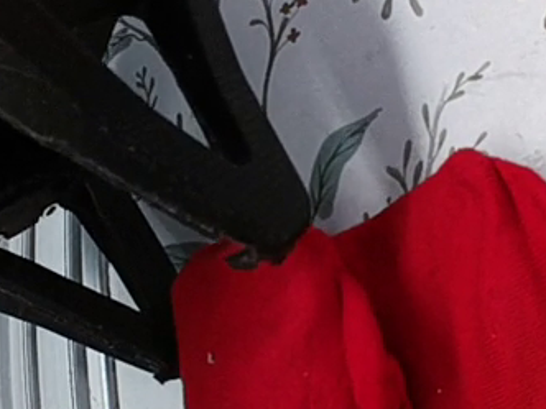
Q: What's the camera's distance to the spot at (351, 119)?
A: 5.2 in.
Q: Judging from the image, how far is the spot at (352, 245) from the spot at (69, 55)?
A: 2.7 in.
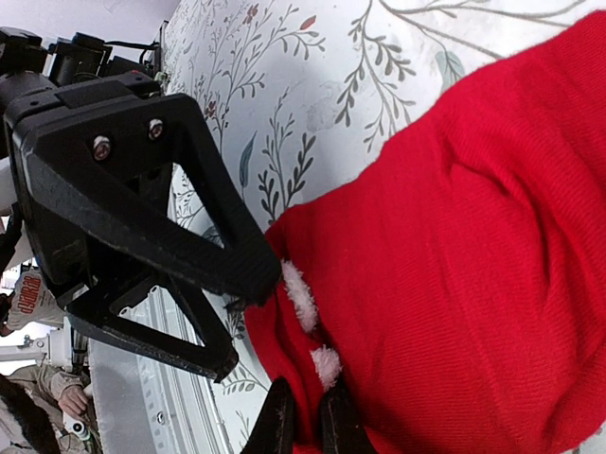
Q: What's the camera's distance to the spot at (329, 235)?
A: 3.9 in.
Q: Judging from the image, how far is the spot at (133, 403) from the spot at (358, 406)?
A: 11.1 in.
